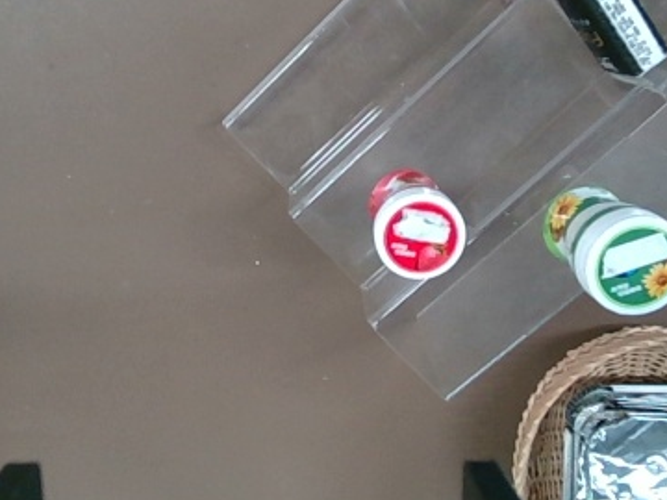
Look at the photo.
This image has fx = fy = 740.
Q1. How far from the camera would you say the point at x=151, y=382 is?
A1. Maybe 656 mm.

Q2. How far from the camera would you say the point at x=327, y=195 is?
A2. Maybe 581 mm.

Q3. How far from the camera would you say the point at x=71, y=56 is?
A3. Maybe 565 mm.

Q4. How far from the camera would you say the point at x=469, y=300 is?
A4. Maybe 603 mm.

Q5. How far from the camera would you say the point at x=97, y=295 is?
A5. Maybe 628 mm.

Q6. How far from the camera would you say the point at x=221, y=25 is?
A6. Maybe 560 mm.

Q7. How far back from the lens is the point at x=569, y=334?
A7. Somewhere near 654 mm.

